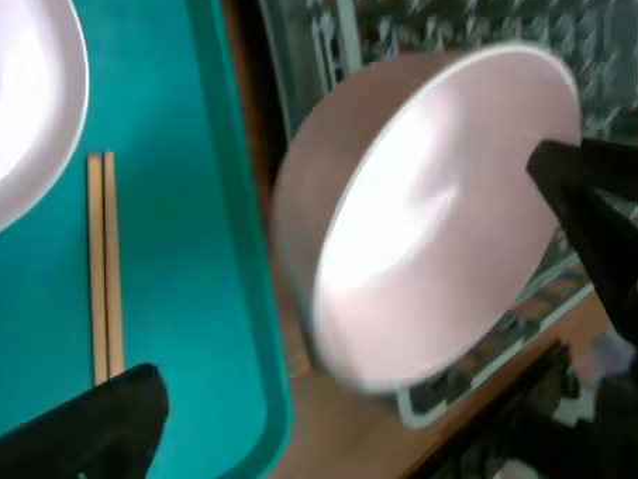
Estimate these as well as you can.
Is the large teal serving tray at pixel (9, 289) left or right of the robot hand? Reply in plain English.
Answer:
I'd say left.
Please tell me the depth of the large teal serving tray at pixel (9, 289) as seen from the camera. Reply in plain English.
Answer:
The large teal serving tray at pixel (9, 289) sits about 231 mm away.
